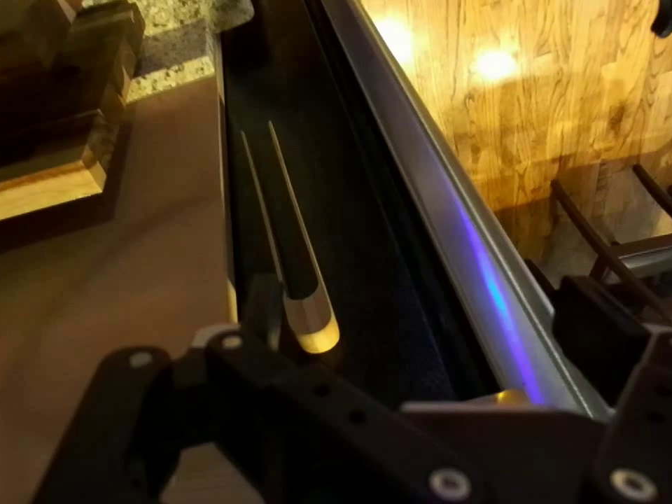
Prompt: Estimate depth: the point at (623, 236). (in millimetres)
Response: 2609 millimetres

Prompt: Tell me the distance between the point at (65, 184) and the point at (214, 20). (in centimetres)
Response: 34.5 centimetres

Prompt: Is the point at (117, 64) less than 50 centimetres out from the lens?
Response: yes

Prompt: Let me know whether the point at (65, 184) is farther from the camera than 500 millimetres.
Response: no

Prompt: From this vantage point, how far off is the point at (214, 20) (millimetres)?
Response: 573 millimetres

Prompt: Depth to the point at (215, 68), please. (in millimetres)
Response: 513 millimetres

